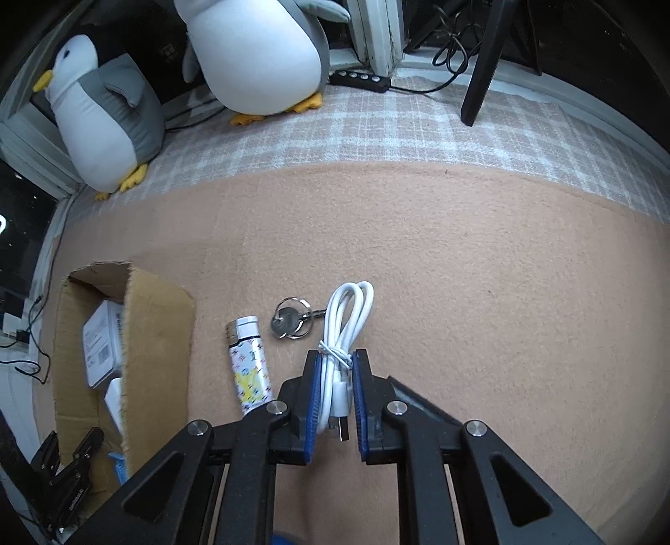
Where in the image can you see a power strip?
[359, 79]

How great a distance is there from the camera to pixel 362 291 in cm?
12.5

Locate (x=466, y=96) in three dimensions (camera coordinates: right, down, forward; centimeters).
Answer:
(11.4, -17.0, 15.7)

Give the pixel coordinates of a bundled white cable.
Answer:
[349,310]

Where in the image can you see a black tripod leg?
[481,63]

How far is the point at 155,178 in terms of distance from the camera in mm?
243

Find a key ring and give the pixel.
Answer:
[289,323]

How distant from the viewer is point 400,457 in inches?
2.55

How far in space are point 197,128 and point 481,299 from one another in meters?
0.367

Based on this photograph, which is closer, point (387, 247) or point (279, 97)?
point (387, 247)

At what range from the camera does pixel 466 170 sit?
0.160m

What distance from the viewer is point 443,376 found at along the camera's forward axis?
131 millimetres

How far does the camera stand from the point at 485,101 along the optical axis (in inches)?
7.16

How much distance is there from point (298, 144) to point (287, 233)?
0.092m

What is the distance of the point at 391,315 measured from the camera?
0.146 metres

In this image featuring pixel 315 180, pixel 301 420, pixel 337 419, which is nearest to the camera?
pixel 301 420

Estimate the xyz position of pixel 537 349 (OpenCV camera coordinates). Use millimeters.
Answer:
(124, 36, 121)

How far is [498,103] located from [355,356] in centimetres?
28.8

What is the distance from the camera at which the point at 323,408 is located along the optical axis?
103 millimetres

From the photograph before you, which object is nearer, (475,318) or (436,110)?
(475,318)

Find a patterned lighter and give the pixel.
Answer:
(248, 364)
